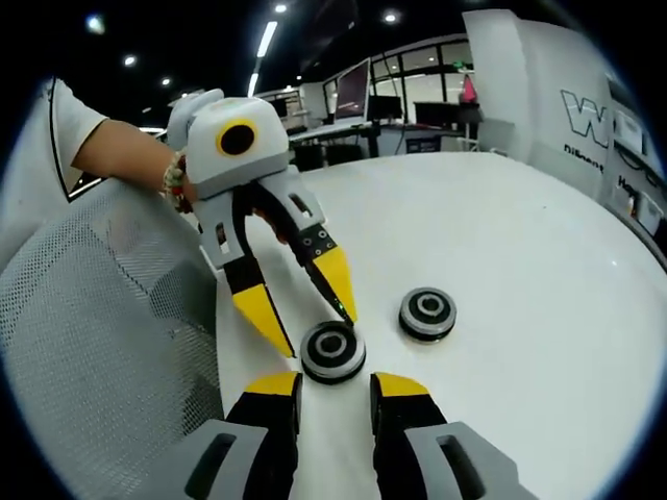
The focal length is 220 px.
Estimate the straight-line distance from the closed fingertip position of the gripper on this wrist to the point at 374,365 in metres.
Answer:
0.02

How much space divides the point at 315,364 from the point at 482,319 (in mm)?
134

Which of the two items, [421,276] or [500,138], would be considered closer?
[421,276]

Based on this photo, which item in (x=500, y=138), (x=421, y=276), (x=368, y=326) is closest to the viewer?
(x=368, y=326)

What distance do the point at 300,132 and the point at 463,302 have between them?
0.87 meters

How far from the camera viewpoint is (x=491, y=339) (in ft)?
0.43

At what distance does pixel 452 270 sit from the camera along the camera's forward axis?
0.646ft

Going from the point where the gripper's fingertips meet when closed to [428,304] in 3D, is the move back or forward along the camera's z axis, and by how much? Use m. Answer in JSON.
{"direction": "forward", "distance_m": 0.020}

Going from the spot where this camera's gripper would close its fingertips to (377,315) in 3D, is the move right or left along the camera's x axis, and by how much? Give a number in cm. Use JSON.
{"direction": "right", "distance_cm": 2.9}

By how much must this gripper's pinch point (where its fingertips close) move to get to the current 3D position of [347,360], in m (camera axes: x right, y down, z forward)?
(0.003, -0.006, -0.005)

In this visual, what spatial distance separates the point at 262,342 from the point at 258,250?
140 mm

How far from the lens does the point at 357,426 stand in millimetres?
103

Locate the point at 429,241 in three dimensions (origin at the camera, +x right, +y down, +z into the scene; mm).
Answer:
(109, -28, 240)

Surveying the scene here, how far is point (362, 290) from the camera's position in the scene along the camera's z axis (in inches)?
7.59

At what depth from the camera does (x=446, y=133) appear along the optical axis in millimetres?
1764

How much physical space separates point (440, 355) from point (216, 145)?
203mm

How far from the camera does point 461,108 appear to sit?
1.59 m

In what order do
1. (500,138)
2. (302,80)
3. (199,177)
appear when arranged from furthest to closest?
(302,80) > (500,138) > (199,177)

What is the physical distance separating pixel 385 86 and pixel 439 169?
14.322ft

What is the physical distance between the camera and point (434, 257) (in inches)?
8.47

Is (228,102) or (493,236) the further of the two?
(493,236)

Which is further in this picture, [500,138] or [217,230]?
[500,138]

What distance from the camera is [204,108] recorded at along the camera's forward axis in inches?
3.90

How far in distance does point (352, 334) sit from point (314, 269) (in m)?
0.05

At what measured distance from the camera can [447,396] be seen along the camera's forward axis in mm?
107

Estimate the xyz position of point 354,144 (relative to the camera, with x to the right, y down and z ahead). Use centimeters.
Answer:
(22.8, -147.4, 239.0)

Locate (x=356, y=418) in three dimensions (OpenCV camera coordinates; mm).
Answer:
(12, 91, 108)
